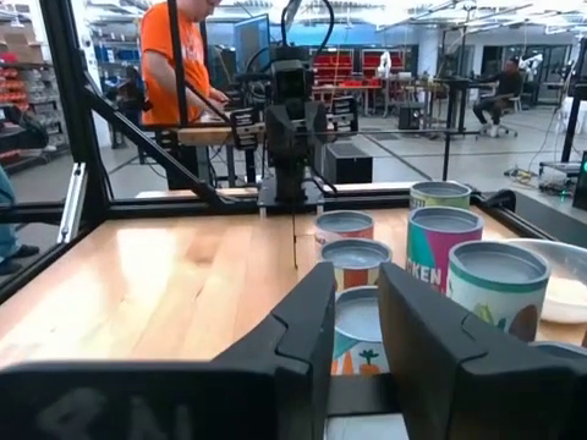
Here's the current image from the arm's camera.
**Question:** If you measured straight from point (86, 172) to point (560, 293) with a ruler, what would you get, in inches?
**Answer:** Best guess: 29 inches.

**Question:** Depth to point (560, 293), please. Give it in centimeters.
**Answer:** Looks like 43 centimeters.

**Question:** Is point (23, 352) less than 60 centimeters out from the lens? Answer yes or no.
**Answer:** Yes

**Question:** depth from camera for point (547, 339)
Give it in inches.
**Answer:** The camera is 14 inches from point (547, 339).

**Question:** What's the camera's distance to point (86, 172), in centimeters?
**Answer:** I'd say 71 centimeters.

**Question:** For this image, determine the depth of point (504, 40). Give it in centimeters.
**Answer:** Roughly 472 centimeters from the viewpoint.

